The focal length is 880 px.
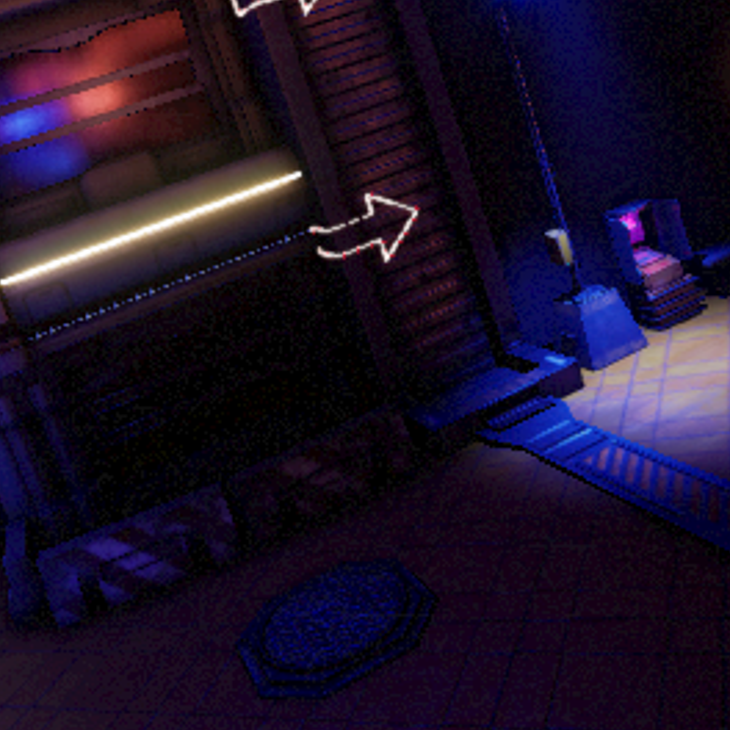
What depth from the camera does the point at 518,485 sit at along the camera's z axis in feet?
37.1

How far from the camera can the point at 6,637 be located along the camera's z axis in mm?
11826

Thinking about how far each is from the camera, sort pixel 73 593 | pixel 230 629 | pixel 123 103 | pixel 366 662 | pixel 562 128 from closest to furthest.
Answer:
1. pixel 366 662
2. pixel 230 629
3. pixel 73 593
4. pixel 123 103
5. pixel 562 128

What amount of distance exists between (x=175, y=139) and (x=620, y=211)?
716 centimetres

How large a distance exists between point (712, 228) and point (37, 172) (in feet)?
38.1

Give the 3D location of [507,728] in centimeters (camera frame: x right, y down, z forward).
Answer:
(113, 286, 772)

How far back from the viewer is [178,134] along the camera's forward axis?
44.1 ft

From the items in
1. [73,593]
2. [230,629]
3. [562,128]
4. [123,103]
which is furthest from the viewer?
[562,128]

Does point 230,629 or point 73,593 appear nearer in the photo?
point 230,629

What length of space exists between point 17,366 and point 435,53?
7.61m

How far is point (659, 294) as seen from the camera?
14111mm

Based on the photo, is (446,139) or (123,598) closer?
(123,598)

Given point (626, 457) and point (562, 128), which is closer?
point (626, 457)

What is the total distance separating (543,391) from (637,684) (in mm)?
5793

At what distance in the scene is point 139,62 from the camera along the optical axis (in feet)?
42.7

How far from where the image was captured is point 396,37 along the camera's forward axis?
42.6ft

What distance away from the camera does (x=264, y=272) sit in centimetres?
1404

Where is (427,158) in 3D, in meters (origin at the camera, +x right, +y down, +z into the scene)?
(0.95, -3.28, 13.53)

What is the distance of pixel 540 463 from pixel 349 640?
3.66 m

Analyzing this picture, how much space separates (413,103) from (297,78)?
198 cm

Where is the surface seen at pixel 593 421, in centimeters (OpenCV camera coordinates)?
(303, 66, 1224)

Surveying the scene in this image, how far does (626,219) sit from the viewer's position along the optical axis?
1449cm

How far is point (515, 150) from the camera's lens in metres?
14.3
